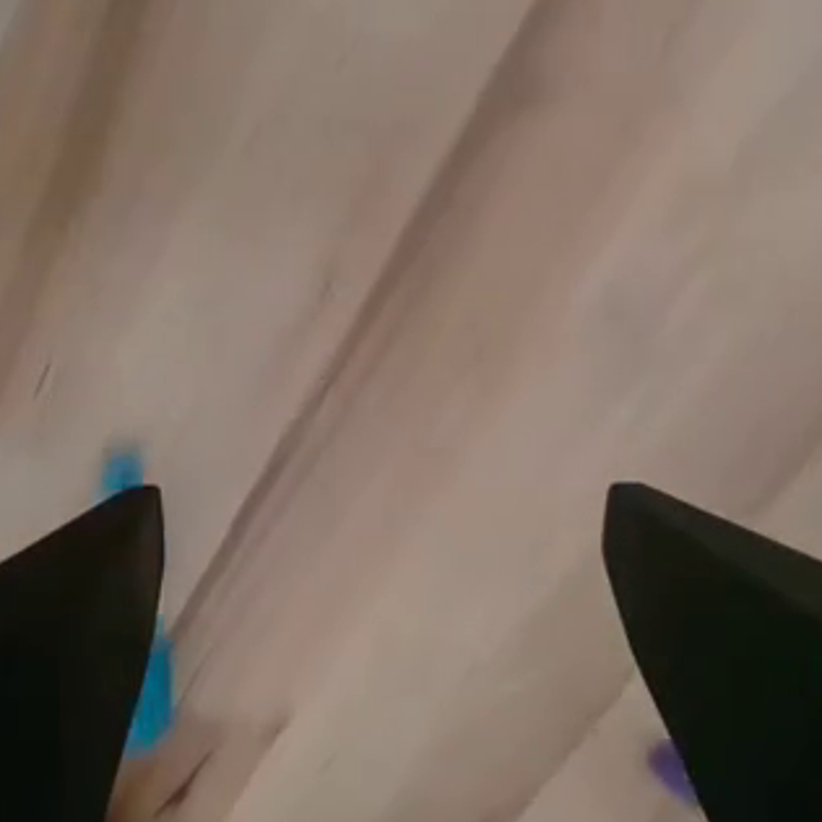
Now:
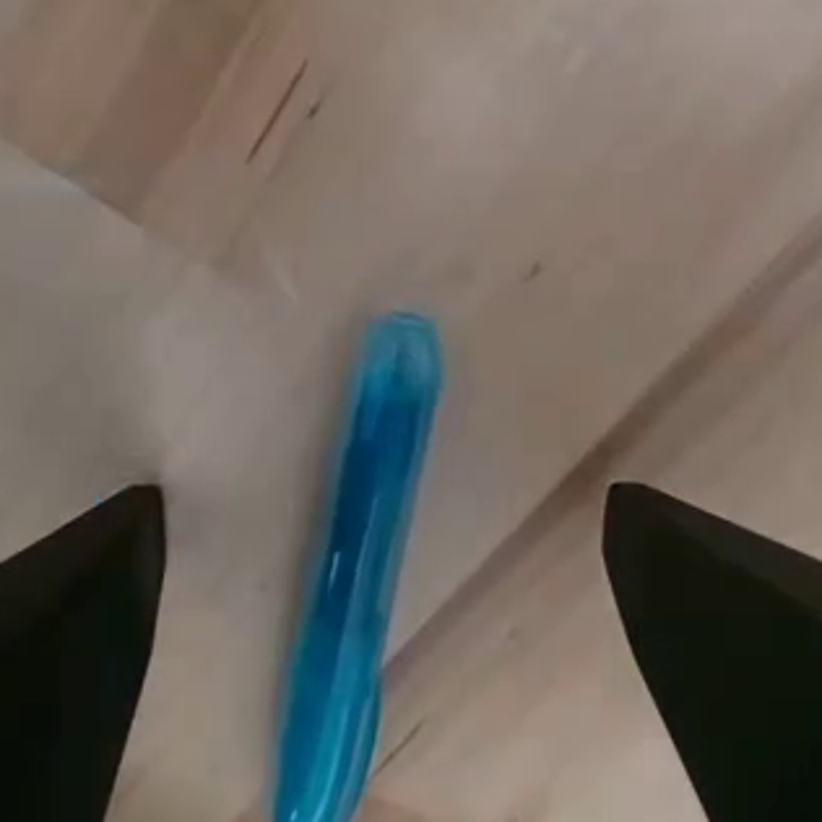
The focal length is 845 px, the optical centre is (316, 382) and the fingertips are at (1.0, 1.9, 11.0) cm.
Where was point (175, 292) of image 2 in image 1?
[12, 461]
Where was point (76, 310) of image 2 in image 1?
out of view
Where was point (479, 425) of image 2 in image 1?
[184, 488]
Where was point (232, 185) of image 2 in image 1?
[29, 410]
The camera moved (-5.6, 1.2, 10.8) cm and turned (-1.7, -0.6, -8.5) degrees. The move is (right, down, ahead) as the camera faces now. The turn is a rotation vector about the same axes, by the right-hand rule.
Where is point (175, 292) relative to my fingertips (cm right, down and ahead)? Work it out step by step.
In image 1: (12, 461)
Lens distortion: small
Corrected for the turn = (12, 461) rotated by (1.7, 0.6, 8.5) degrees = (16, 391)
Shift in x = 16 - 175 = -159 px
Pixels from centre = 16 - 316 = -300 px
Depth = (focal length * move right - pixels from centre * move ahead) / shift = (845 * (-5.6) - (-300) * 10.8) / (-159) = (-4732 - (-3240)) / (-159) = -1492 / (-159) = 9.4 cm
Right of the camera = (x - centre x) * depth / focal length = (175 - 316) * 9.4 / 845 = -1.6 cm
Down from the camera = (y - centre y) * depth / focal length = (292 - 382) * 9.4 / 845 = -1.0 cm
Offset = (right, down, depth) - fingertips = (-1.6, -1.0, 9.4) - (1.0, 1.9, 11.0) = (-2.6, -2.9, -1.6) cm
If I closed now, would that point be between the fingertips? no
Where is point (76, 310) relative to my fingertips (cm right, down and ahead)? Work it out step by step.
In image 1: out of view, so can't triangulate
Estimated depth ≈ 9.8 cm
Right of the camera = (x - centre x) * depth / focal length = (76 - 316) * 9.8 / 845 = -2.8 cm
Down from the camera = (y - centre y) * depth / focal length = (310 - 382) * 9.8 / 845 = -0.8 cm
Offset = (right, down, depth) - fingertips = (-2.8, -0.8, 9.8) - (1.0, 1.9, 11.0) = (-3.8, -2.7, -1.2) cm
If I closed now, would that point be between the fingertips? no
